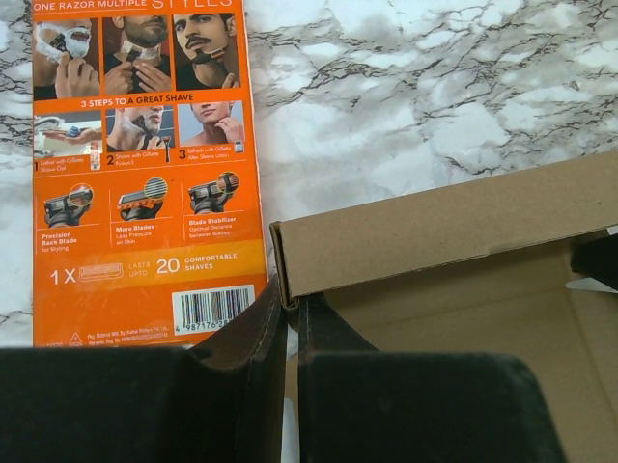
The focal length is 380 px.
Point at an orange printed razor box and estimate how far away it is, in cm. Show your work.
Pixel: (149, 238)
Endpoints: (33, 173), (257, 171)
Size in pixels = sqrt((257 - 33)^2 + (173 - 171)^2) = 224 px
True size: about 9.8 cm
Depth = focal length * true size / size in pixels = 380 * 9.8 / 224 = 16.6 cm
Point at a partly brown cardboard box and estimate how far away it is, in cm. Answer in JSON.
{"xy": [466, 288], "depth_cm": 18.5}
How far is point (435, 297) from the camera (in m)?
0.184
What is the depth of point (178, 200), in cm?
16.8
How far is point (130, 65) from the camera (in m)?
0.175
